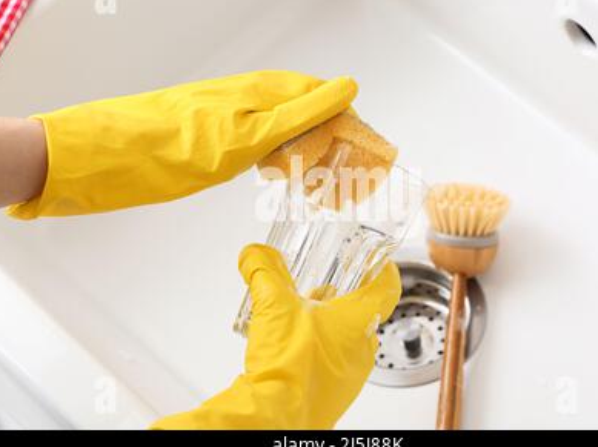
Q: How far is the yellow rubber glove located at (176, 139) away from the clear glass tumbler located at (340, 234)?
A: It's about 14.5 cm.
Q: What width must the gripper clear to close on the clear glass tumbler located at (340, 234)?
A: That'd be about 8.2 cm.
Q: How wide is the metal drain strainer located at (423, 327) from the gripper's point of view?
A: Something like 9.6 cm.
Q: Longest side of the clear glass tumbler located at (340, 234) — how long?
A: About 16.5 cm, I think.
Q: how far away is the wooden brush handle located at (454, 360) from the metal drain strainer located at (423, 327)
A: My estimate is 7.4 cm.
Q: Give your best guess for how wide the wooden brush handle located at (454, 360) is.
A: It's about 1.6 cm across.
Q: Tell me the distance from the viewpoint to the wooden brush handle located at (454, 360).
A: That's 119.7 cm.
